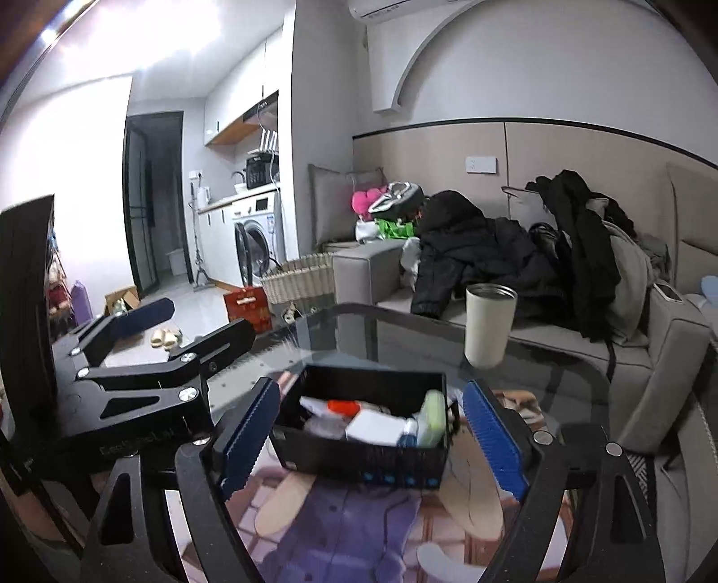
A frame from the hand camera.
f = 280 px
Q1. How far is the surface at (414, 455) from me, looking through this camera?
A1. approximately 8 in

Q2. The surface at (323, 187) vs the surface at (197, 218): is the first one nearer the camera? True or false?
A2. true

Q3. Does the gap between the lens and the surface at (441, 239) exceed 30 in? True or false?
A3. true

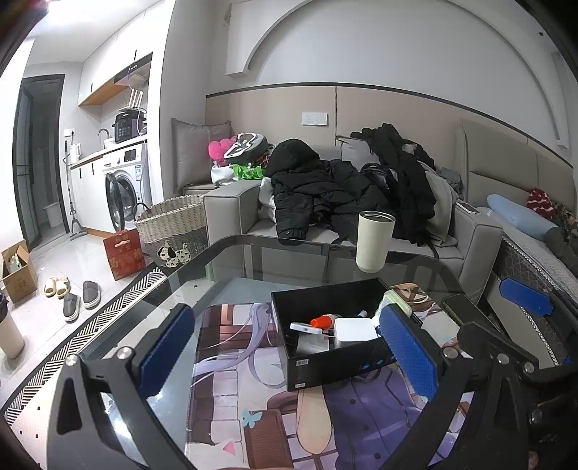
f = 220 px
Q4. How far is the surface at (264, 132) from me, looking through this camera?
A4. approximately 58 in

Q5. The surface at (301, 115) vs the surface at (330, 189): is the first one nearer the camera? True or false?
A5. false

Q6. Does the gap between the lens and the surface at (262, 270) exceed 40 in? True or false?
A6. false

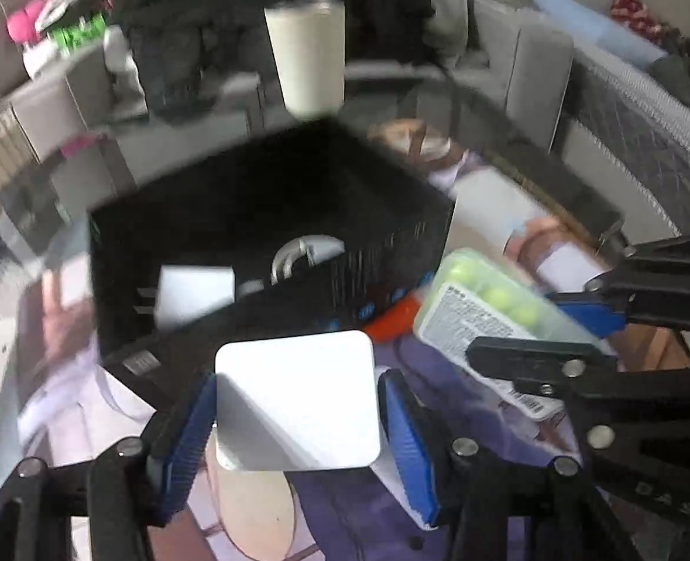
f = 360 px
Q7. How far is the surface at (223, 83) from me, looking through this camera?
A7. approximately 27 in

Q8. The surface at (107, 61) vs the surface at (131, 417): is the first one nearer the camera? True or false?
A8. false

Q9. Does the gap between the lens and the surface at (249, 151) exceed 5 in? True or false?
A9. true

